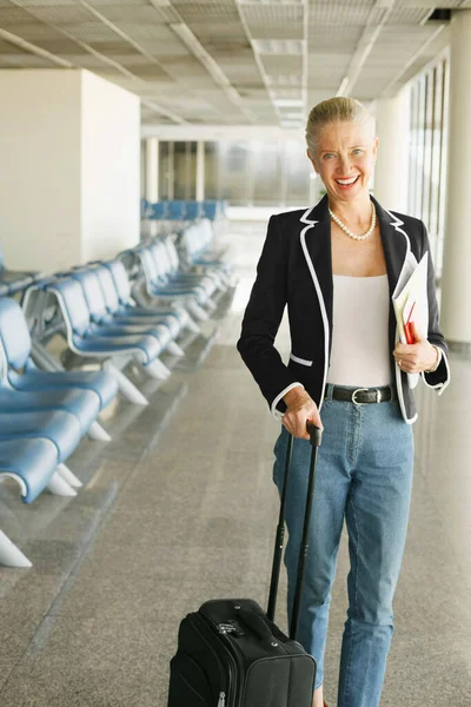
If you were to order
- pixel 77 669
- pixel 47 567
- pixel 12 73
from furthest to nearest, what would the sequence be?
pixel 12 73, pixel 47 567, pixel 77 669

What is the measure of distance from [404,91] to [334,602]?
13872 millimetres

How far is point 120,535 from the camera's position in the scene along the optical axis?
408 cm

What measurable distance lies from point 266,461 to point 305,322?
10.3ft

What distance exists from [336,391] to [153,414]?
409 cm

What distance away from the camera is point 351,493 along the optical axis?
2303 millimetres

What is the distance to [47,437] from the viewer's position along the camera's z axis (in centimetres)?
384

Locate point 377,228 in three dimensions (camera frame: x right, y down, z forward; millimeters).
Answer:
(318, -281, 2277)

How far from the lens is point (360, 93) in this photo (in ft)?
51.5

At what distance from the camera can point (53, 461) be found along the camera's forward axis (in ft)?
12.0

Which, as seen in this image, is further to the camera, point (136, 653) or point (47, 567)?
point (47, 567)

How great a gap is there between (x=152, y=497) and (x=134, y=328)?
8.11 ft

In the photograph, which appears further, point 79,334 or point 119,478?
point 79,334

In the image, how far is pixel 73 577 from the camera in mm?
3621

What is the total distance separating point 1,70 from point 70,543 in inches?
318

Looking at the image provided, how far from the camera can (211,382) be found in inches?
289

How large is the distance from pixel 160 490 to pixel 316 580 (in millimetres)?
2455

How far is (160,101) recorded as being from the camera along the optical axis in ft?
55.2

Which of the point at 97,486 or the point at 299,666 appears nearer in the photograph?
the point at 299,666

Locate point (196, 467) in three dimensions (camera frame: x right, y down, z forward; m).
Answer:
(-0.20, 0.57, 5.13)

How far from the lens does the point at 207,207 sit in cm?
2441

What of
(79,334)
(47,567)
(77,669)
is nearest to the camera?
(77,669)

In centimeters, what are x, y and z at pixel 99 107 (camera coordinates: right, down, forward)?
(-159, -286, 1185)
